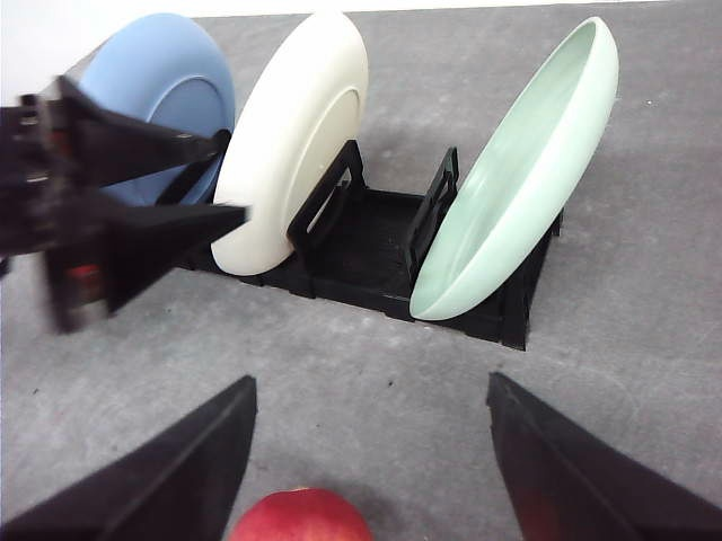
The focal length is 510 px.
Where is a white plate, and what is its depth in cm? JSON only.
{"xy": [305, 107], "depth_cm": 30.5}
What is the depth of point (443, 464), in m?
0.308
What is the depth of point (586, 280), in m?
0.367
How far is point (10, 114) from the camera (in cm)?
24.4
